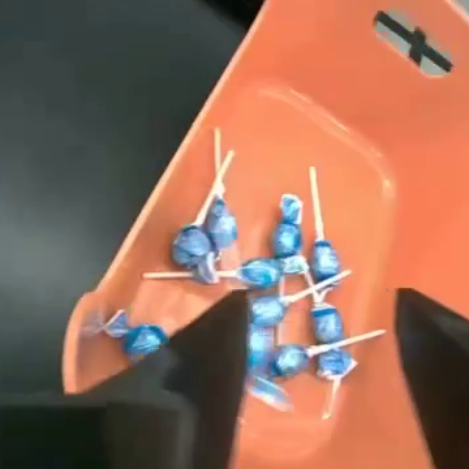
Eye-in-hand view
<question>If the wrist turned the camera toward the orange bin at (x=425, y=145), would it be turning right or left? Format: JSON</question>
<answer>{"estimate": "right"}</answer>
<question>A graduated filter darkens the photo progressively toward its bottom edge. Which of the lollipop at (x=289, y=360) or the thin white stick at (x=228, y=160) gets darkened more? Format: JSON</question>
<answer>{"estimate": "the lollipop"}</answer>
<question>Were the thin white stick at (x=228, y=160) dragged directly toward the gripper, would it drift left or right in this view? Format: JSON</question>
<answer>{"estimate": "right"}</answer>
